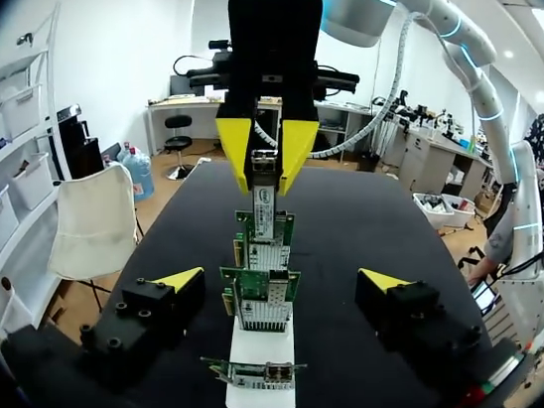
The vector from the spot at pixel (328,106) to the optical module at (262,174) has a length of 2455 millimetres.
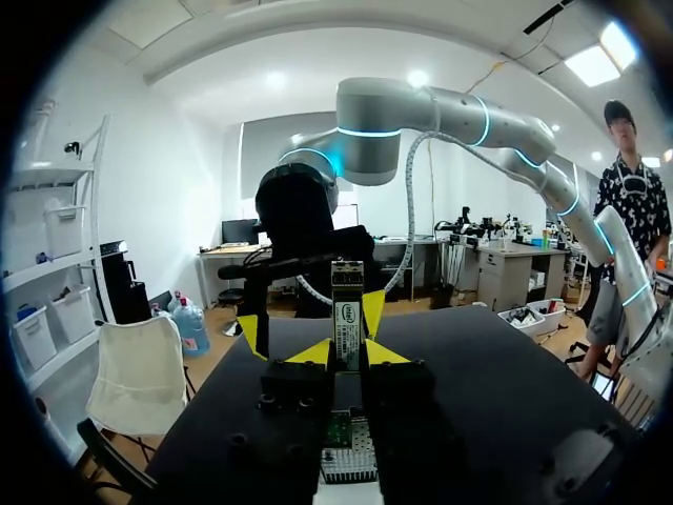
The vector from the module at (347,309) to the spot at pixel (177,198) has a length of 2653 millimetres.
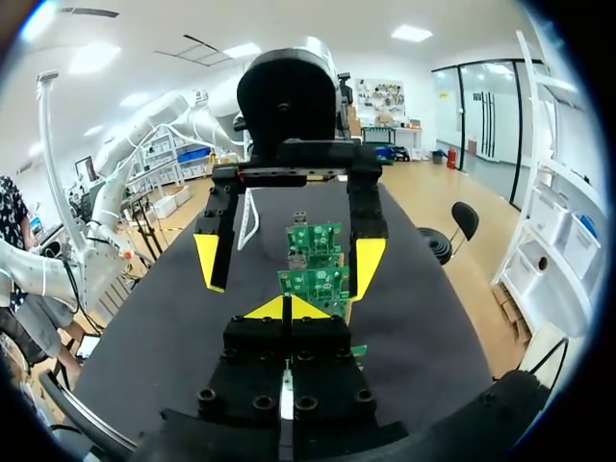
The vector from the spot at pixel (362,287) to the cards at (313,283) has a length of 77 millimetres.
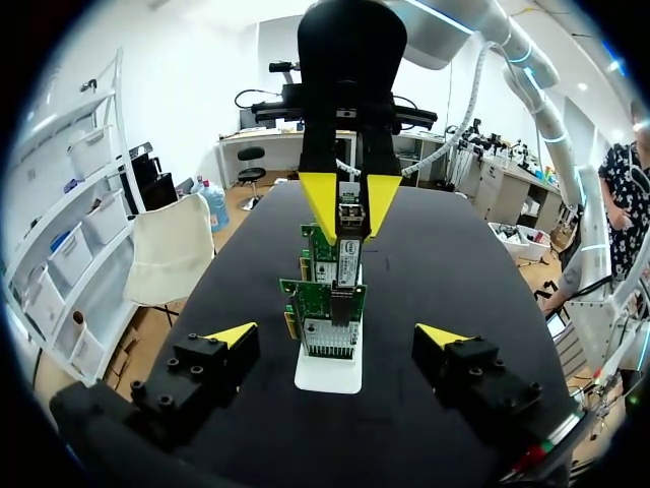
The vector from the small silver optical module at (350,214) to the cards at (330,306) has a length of 70 millimetres.
